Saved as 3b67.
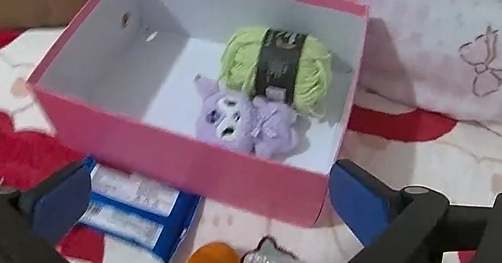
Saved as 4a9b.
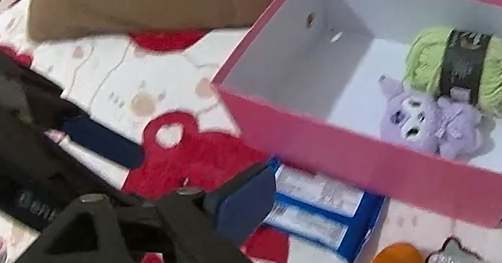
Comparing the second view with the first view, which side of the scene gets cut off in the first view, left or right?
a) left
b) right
a) left
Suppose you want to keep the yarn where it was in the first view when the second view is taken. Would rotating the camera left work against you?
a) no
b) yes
b) yes
